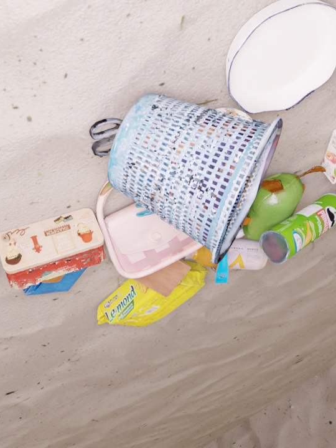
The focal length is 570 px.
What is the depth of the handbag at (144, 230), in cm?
103.9
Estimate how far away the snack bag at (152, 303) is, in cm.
131.6
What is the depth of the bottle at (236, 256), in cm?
127.3
